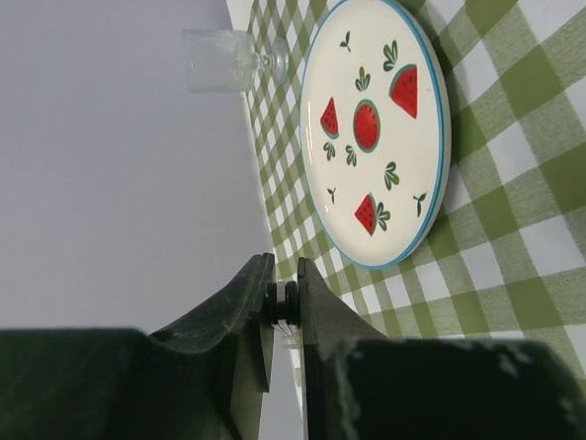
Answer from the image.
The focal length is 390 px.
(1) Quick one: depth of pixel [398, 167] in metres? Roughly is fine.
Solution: 0.27
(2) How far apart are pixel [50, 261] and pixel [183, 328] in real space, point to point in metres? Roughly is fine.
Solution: 0.51
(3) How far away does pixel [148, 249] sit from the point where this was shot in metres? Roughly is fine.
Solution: 0.54
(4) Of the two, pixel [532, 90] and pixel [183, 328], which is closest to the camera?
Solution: pixel [183, 328]
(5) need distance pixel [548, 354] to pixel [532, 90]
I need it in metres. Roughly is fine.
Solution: 0.19
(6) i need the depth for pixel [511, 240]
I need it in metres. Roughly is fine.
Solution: 0.20
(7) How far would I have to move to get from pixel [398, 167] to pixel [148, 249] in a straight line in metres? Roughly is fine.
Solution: 0.39
